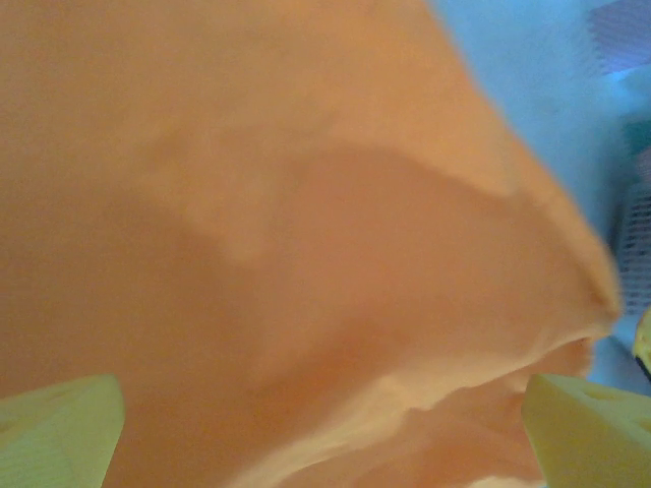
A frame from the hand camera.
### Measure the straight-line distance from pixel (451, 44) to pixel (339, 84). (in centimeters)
10 centimeters

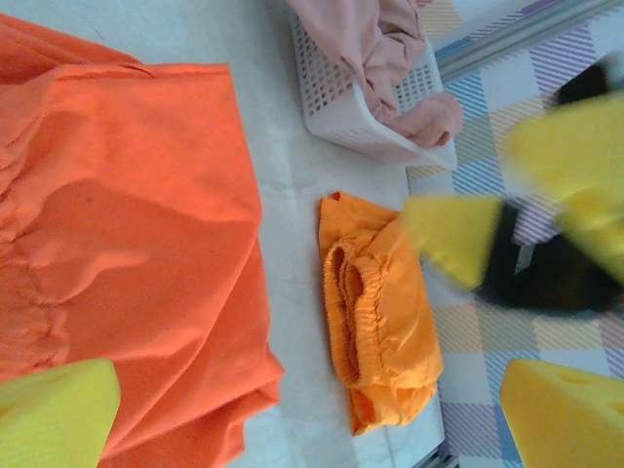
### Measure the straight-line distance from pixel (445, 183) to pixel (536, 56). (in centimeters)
27 centimeters

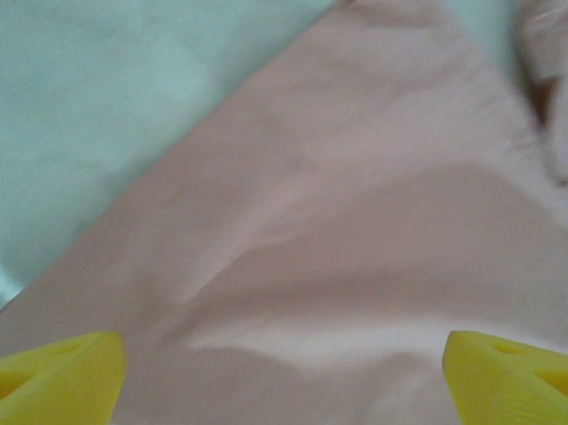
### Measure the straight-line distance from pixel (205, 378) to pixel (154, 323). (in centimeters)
4 centimeters

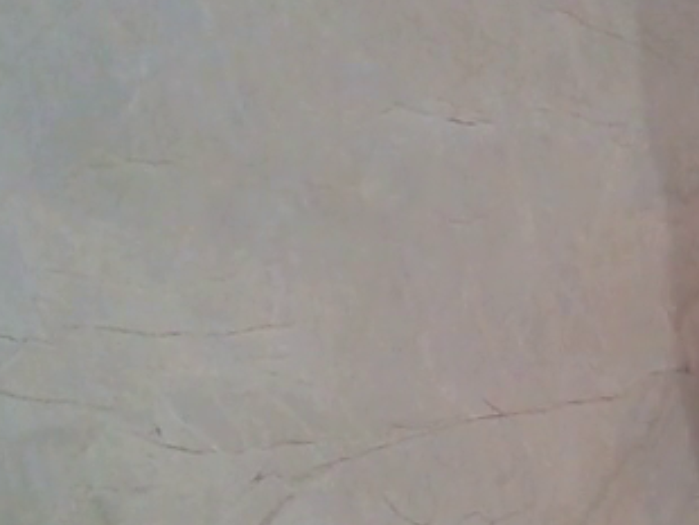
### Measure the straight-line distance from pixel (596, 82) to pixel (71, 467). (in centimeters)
20 centimeters

